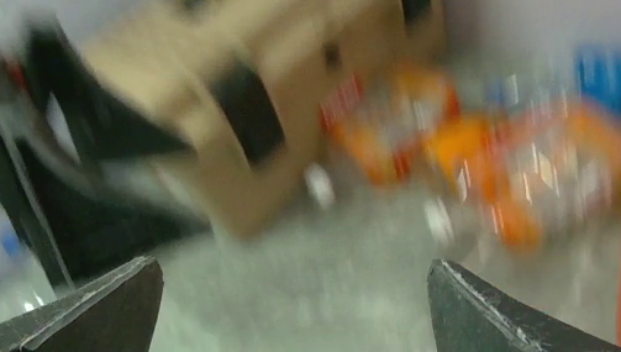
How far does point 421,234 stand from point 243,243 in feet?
0.670

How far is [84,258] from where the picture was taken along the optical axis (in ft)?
0.915

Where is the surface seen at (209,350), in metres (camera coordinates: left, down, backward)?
(0.104, 0.179, -0.541)

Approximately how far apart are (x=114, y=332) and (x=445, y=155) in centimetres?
47.5

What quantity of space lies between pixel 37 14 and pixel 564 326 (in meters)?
0.728

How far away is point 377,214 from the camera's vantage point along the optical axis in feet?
1.966

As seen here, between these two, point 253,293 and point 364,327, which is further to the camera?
point 253,293

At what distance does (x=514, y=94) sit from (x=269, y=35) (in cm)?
30.2

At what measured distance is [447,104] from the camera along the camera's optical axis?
0.602m

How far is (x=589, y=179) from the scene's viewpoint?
472 millimetres

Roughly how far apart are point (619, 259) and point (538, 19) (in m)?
0.324

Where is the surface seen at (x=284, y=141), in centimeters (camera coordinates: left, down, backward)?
(2.7, -3.6, -56.6)

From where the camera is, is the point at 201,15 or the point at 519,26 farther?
the point at 519,26

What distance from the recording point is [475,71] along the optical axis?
2.370 ft

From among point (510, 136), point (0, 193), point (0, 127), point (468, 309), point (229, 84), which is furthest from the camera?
point (510, 136)

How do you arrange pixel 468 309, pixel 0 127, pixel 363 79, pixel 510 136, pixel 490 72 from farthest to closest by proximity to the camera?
1. pixel 490 72
2. pixel 363 79
3. pixel 510 136
4. pixel 0 127
5. pixel 468 309

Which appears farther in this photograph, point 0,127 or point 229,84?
point 229,84

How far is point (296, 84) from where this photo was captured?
57.0 cm

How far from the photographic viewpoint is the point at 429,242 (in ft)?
1.801

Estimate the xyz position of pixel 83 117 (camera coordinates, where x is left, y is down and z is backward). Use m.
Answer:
(0.145, -0.037, -0.344)

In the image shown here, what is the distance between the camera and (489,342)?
9.6cm

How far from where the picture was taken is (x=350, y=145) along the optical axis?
1.937ft

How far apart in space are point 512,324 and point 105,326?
0.080m
